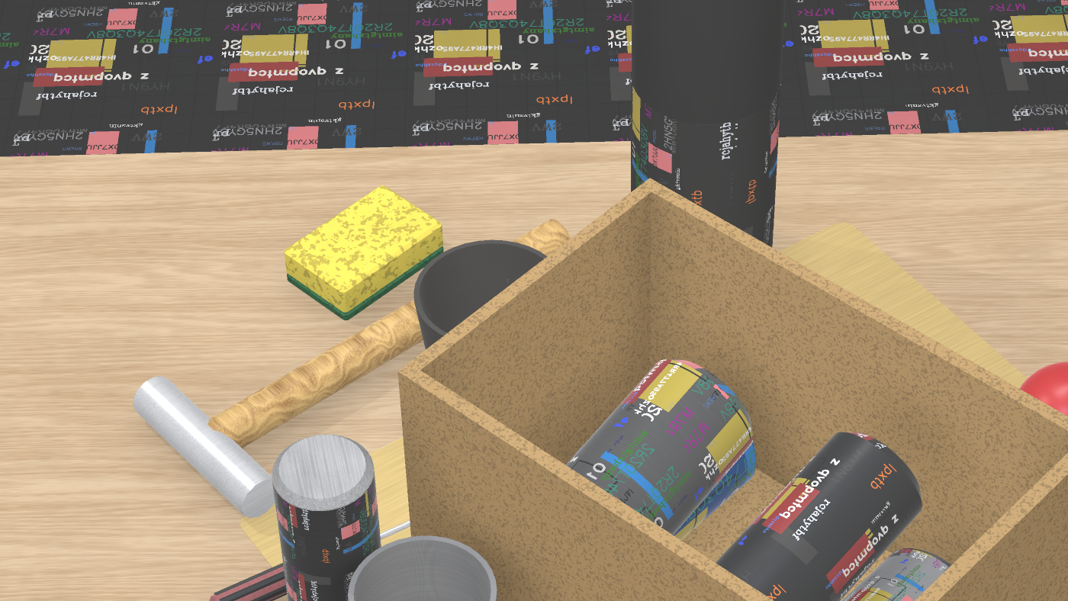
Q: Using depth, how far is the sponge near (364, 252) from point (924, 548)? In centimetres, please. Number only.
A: 40
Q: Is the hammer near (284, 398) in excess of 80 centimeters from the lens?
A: yes
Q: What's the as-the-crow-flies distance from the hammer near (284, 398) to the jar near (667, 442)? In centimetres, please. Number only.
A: 29
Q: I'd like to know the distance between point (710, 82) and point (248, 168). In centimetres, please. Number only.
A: 38
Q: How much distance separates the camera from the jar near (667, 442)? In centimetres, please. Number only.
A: 141
